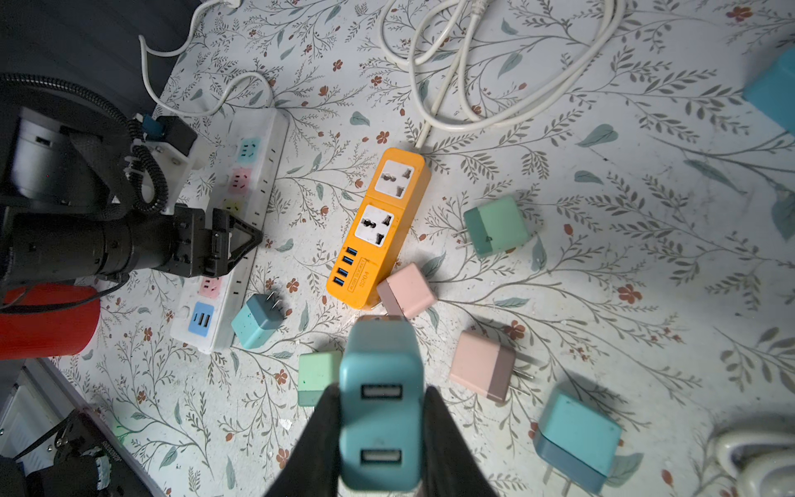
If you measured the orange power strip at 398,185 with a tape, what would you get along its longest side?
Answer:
Around 0.157 m.
